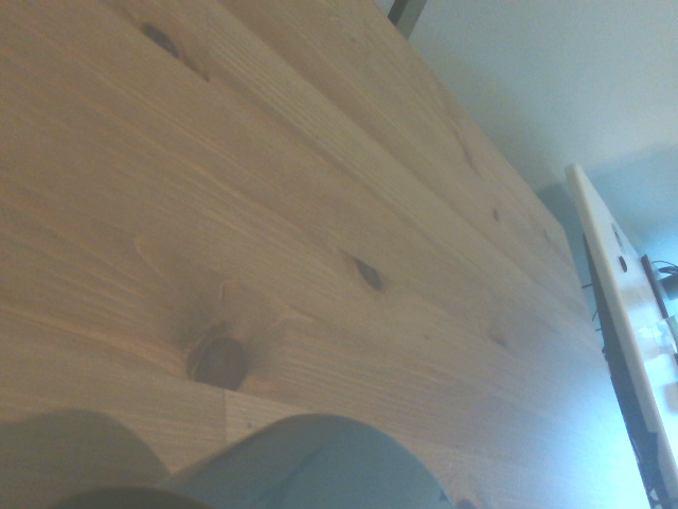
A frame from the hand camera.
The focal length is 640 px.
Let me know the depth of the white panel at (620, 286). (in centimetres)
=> 105.5
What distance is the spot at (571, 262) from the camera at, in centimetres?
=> 87.1
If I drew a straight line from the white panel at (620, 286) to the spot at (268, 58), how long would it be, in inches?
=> 34.5
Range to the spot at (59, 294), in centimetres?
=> 19.0
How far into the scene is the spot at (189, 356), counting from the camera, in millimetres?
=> 224
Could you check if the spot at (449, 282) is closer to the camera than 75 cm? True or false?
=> True.
